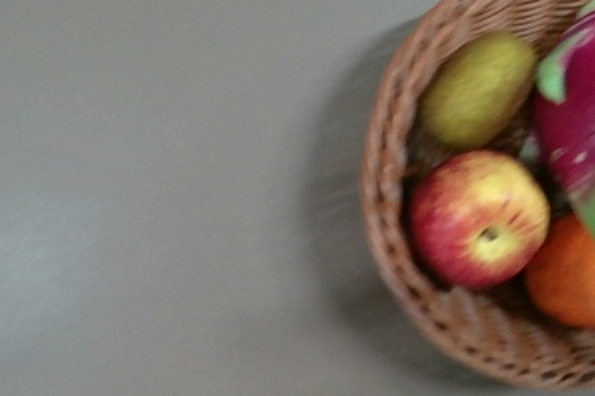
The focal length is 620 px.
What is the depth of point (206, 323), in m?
0.401
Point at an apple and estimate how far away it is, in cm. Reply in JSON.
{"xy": [480, 206], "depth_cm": 31.3}
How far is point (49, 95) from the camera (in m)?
0.383
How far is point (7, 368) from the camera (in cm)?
39.8
